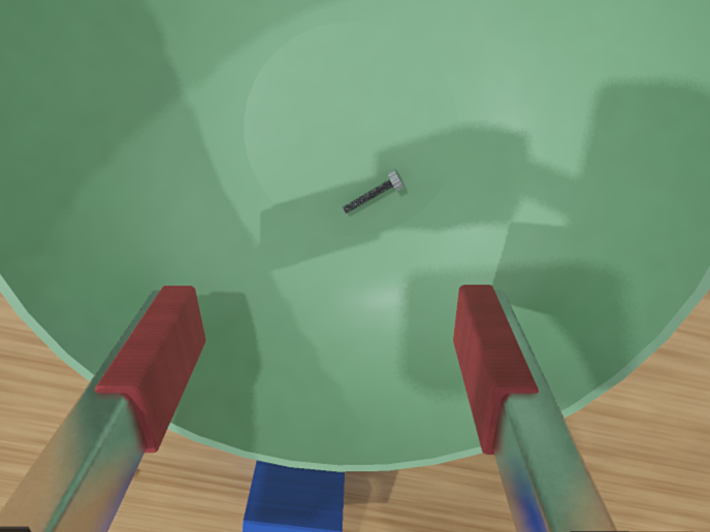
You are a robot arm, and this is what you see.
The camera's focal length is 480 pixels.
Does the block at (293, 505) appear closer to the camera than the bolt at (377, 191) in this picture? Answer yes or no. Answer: No.
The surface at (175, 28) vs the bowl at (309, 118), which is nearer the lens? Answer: surface at (175, 28)
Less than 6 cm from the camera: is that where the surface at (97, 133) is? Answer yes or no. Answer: No.
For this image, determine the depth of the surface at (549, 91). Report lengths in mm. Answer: 134
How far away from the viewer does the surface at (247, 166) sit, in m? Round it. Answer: 0.16
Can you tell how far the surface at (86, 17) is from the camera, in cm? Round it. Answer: 11
